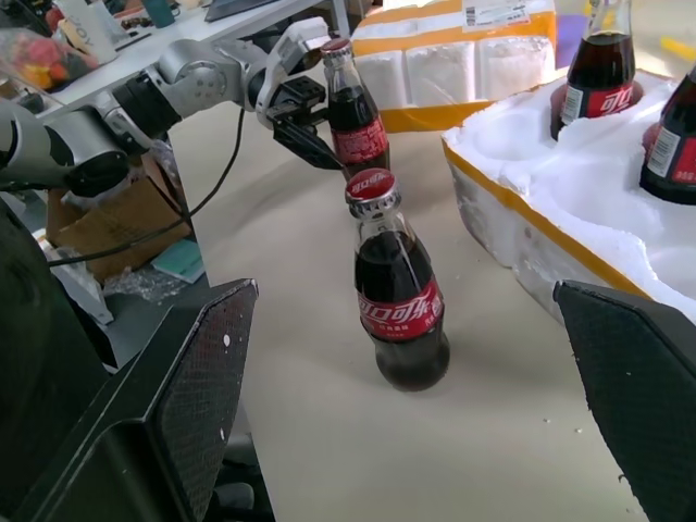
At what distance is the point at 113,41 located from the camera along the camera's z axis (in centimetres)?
145.8

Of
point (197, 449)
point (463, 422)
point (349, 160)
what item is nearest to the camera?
point (197, 449)

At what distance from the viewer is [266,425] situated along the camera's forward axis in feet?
1.078

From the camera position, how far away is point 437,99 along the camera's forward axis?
20.13 inches

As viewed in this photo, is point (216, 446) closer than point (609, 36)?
Yes

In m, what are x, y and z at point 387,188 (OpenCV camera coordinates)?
(0.023, -0.036, 0.218)

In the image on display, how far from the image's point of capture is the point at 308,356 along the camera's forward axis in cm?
36.1

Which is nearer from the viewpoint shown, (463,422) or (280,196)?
(463,422)

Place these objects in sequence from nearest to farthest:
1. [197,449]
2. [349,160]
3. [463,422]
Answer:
[197,449]
[463,422]
[349,160]

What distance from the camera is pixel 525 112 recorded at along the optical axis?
36.2 centimetres

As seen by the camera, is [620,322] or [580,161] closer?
[620,322]

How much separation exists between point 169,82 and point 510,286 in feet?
1.239

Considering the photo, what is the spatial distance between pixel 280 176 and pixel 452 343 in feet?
1.085

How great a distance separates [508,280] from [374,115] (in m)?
0.192

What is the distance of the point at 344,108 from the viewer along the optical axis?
15.32 inches

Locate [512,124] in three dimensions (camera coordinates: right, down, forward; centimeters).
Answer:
(14.3, -11.3, 36.0)

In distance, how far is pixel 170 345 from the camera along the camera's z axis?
0.218 ft

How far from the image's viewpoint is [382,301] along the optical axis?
0.828 ft

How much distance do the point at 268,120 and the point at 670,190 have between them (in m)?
0.347

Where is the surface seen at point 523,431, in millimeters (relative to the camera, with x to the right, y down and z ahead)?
(119, 113, 280)

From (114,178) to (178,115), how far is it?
93 mm

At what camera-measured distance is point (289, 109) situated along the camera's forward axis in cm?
42.5

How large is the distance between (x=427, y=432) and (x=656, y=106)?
0.959 feet
